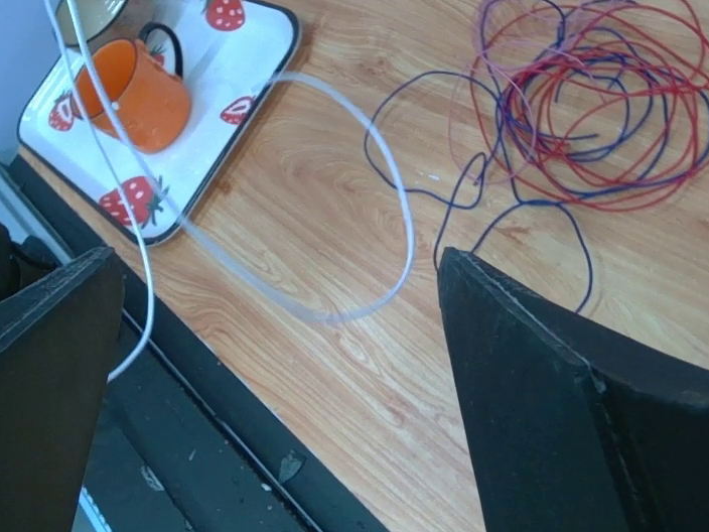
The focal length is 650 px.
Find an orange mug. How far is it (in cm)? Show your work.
Location: (148, 93)
Opposite edges: (114, 39), (167, 145)
Size in pixels = √((167 - 114)² + (145 - 39)²) = 119 px
True size ≈ 11.6 cm
Distance = focal length × true size / size in pixels = 650 × 11.6 / 119 = 63.4 cm
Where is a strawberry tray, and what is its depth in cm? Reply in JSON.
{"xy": [237, 32], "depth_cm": 67.1}
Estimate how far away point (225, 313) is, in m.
0.541
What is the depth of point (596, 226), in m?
0.410
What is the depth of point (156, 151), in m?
0.662
